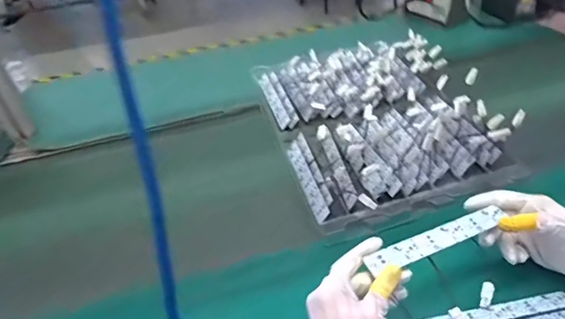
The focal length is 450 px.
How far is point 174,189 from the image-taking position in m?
0.715

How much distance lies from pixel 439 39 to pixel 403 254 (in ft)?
2.640

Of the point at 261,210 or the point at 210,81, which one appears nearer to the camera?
the point at 261,210

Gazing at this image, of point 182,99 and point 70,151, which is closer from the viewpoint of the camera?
point 70,151

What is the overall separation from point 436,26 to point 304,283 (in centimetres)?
80.2

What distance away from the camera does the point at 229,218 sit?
0.707 metres

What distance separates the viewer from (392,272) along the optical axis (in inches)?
15.91

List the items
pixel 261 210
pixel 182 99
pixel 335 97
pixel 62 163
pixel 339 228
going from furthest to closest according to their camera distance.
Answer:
1. pixel 182 99
2. pixel 62 163
3. pixel 335 97
4. pixel 261 210
5. pixel 339 228

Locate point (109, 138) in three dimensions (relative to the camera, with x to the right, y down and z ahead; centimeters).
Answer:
(-34.9, -4.3, 96.3)

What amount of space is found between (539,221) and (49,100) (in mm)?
990

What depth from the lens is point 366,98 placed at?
83.6 centimetres

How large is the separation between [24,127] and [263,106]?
45.0cm

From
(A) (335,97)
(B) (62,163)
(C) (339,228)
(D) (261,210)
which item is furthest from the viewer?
(B) (62,163)

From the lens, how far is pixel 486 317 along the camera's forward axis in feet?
1.497

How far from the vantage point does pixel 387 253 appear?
43.3 cm

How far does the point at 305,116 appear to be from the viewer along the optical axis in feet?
2.746

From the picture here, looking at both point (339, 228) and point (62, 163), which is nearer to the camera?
point (339, 228)

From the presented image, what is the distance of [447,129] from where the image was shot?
725mm

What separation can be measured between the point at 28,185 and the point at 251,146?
44.3 cm

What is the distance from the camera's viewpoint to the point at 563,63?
979 mm

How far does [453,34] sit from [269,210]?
66.6 centimetres

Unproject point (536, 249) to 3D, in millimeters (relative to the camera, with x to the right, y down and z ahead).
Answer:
(290, 103, 491)

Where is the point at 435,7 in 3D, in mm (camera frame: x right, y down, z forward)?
(383, -379, 1111)
